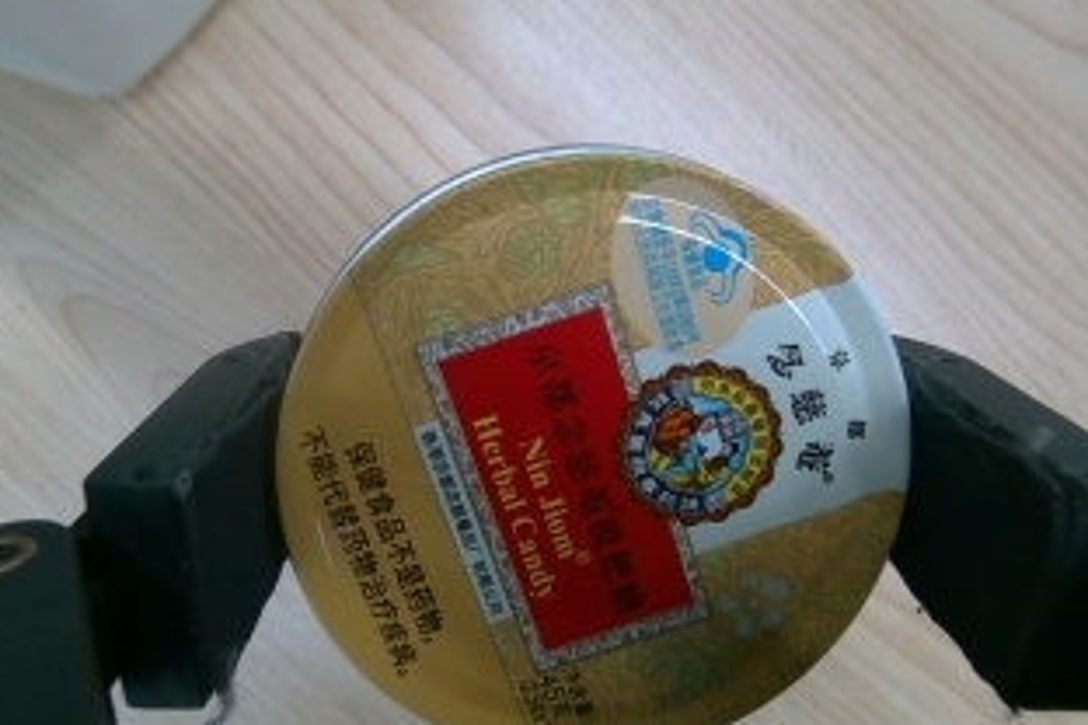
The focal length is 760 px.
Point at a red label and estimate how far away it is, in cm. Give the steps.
Pixel: (538, 388)
Opposite edges: (519, 336), (617, 630)
Size in the image = √((617 - 519)² + (630 - 336)²) = 310 px
Physical size ≈ 3.4 cm
Depth = focal length · physical size / size in the image = 760 · 3.4 / 310 = 8.3 cm
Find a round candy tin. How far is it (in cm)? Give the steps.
Pixel: (594, 430)
Opposite edges: (280, 449), (904, 449)
Size in the image = 904 - 280 = 624 px
Physical size ≈ 6.6 cm
Depth = focal length · physical size / size in the image = 760 · 6.6 / 624 = 8.0 cm
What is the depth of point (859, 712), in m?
0.20
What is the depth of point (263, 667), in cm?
19.9
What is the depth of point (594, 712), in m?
0.08
